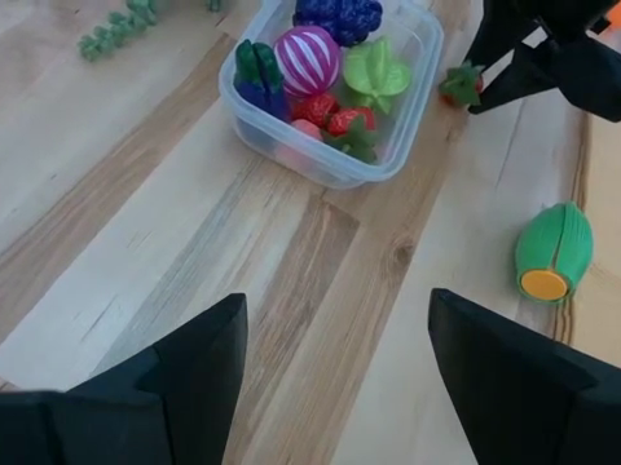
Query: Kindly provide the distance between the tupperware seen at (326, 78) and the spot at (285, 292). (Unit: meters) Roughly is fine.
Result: 0.15
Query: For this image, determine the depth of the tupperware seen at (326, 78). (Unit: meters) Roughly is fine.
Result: 0.28
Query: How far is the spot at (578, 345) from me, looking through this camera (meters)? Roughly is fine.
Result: 0.30
